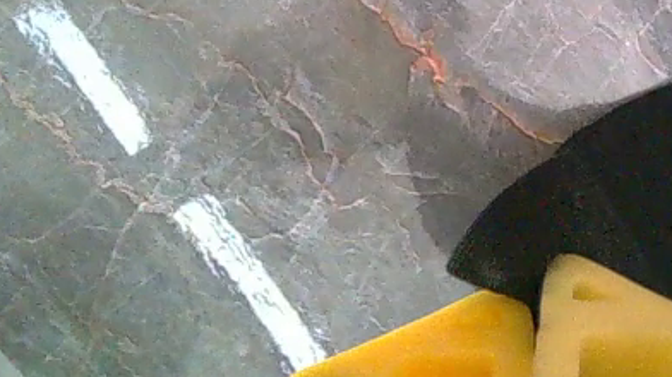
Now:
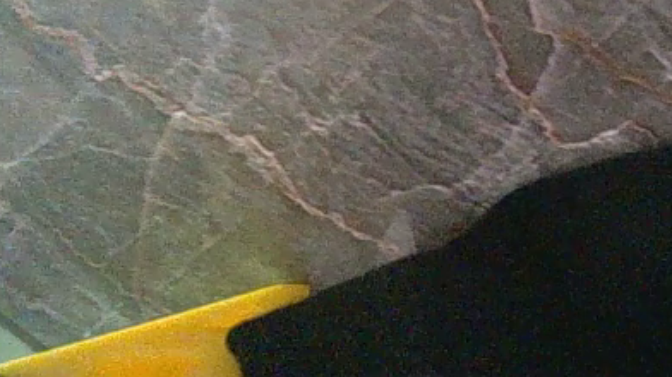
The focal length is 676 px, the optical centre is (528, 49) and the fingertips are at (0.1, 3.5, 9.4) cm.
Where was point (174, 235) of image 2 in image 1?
[124, 278]
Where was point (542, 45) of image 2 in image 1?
[327, 159]
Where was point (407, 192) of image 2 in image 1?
[261, 239]
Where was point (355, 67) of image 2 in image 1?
[239, 174]
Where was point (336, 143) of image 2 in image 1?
[226, 214]
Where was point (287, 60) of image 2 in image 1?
[205, 172]
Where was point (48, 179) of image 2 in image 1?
[56, 247]
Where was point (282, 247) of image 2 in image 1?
[187, 280]
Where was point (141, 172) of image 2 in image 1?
[114, 239]
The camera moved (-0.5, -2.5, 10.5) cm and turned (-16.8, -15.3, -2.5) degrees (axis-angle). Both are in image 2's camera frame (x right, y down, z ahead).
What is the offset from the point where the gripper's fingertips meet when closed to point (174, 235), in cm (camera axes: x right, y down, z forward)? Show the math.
Same point in image 1: (124, 278)
Lens distortion: small
With the camera's turn undone = (124, 278) rotated by (16.8, 15.3, 2.5) degrees = (349, 47)
Disparity in y = 47 − 235 = -188 px
Pixels from centre = 47 − 49 = -2 px
Depth = (focal length × move down − pixels from centre × move ahead) ÷ disparity = (676 × (-2.5) − (-2) × 10.5) ÷ (-188) = (-1690 − (-21)) ÷ (-188) = -1669 ÷ (-188) = 8.9 cm
Right of the camera = (x − centre x) × depth ÷ focal length = (174 − 528) × 8.9 ÷ 676 = -4.7 cm
Down from the camera = (y − centre y) × depth ÷ focal length = (235 − 49) × 8.9 ÷ 676 = 2.4 cm
Offset = (right, down, depth) − fingertips = (-4.7, 2.4, 8.9) − (0.1, 3.5, 9.4) = (-4.8, -1.1, -0.5) cm
Would the fingertips close on that exact spot? maybe
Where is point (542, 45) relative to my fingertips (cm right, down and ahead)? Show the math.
Same point in image 1: (327, 159)
Lens distortion: small
With the camera's turn undone = (327, 159) rotated by (16.8, 15.3, 2.5) degrees = (514, -47)
Disparity in y = -47 − 45 = -92 px
Pixels from centre = -47 − 49 = -96 px
Depth = (focal length × move down − pixels from centre × move ahead) ÷ disparity = (676 × (-2.5) − (-96) × 10.5) ÷ (-92) = (-1690 − (-1008)) ÷ (-92) = -682 ÷ (-92) = 7.4 cm
Right of the camera = (x − centre x) × depth ÷ focal length = (542 − 528) × 7.4 ÷ 676 = 0.2 cm
Down from the camera = (y − centre y) × depth ÷ focal length = (45 − 49) × 7.4 ÷ 676 = 0.0 cm
Offset = (right, down, depth) − fingertips = (0.2, 0.0, 7.4) − (0.1, 3.5, 9.4) = (0.1, -3.5, -2.0) cm
Would the fingertips close on that exact spot? no
